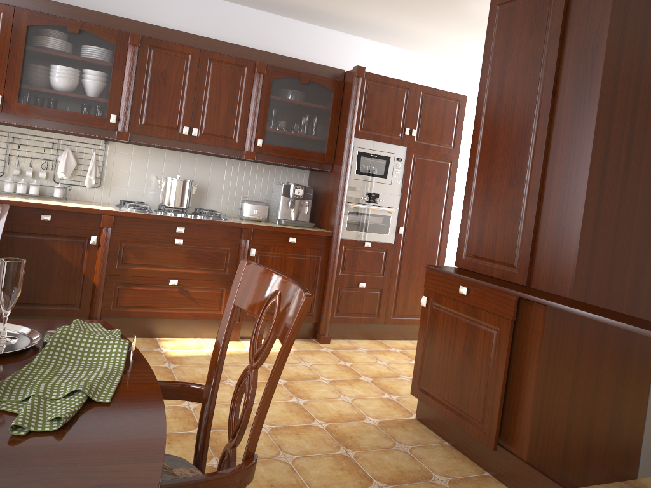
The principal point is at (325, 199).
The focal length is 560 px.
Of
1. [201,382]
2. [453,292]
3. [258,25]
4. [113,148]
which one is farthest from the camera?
[258,25]

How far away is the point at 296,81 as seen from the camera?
161 inches

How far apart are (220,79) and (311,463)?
2.55 metres

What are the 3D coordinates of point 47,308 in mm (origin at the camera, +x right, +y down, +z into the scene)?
(-1674, 660, 3390)

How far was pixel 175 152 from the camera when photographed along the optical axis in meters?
4.21

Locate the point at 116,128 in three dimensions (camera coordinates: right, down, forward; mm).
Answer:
(-1334, -450, 3589)

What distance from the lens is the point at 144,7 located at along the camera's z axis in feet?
13.3

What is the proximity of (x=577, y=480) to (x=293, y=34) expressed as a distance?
3570 mm

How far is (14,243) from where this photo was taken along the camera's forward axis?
329cm

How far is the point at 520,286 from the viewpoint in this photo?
247 centimetres

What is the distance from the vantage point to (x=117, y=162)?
4.04 metres

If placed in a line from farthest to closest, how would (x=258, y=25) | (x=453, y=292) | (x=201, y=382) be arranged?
(x=258, y=25)
(x=201, y=382)
(x=453, y=292)

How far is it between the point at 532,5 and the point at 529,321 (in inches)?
57.2

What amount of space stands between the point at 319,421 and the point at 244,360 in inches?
35.6

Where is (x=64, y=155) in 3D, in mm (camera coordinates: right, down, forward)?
(-1774, -293, 3821)

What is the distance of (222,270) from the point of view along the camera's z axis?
383 cm

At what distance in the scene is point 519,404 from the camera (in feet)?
7.52

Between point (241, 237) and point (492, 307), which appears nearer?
point (492, 307)

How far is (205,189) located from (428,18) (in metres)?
2.09

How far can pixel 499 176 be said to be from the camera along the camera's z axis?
270 cm

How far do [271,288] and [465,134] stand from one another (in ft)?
15.0

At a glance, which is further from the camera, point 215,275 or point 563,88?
point 215,275

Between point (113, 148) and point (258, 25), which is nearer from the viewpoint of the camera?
point (113, 148)
